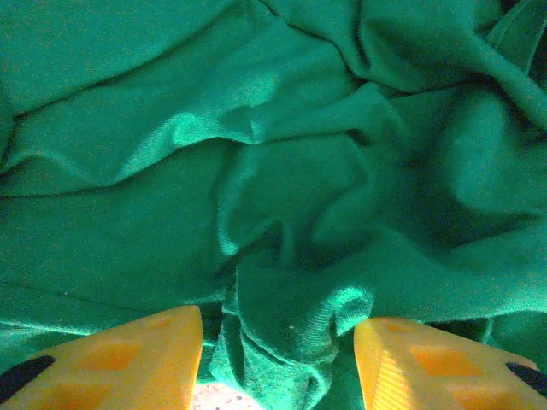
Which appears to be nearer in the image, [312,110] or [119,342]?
[119,342]

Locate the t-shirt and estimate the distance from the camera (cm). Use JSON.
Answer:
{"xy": [291, 333], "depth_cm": 8.8}

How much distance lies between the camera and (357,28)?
0.548 feet

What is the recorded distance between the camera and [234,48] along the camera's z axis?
0.157m

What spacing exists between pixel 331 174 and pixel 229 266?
6.2cm

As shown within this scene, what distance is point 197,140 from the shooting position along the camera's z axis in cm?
13.5

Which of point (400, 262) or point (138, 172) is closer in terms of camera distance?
point (400, 262)

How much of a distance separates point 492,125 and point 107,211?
6.84 inches

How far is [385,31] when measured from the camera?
15.7 cm

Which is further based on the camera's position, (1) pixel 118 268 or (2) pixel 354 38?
(2) pixel 354 38

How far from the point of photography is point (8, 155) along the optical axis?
0.388ft

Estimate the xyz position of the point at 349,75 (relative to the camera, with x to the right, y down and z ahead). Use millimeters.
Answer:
(39, -66, 170)

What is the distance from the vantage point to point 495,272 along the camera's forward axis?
0.284 feet

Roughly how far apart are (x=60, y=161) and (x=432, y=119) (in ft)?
0.567

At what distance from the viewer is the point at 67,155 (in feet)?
0.409

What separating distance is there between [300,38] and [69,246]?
140mm

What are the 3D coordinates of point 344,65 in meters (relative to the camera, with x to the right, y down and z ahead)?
(0.036, -0.071, 0.168)

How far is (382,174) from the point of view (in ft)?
0.546
